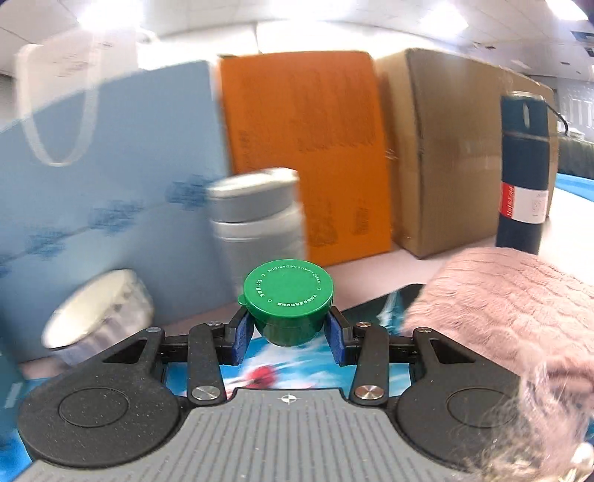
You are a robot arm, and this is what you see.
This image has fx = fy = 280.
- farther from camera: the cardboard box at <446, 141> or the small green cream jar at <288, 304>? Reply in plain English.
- Of the cardboard box at <446, 141> and the small green cream jar at <288, 304>, the more distant from the viewpoint is the cardboard box.
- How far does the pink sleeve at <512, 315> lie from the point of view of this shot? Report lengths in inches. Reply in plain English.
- Seen from the camera, the pink sleeve at <512, 315> lies at a depth of 6.1 inches.
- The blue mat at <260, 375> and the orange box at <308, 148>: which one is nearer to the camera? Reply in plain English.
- Between the blue mat at <260, 375> and the orange box at <308, 148>, the lens is nearest to the blue mat.
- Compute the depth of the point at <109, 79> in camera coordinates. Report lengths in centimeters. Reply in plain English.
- The point at <109, 79> has a depth from the camera of 18.8 centimeters.
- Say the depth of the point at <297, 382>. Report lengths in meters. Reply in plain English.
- The depth of the point at <297, 382> is 0.204 meters.
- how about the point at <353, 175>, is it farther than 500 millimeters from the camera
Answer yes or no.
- no
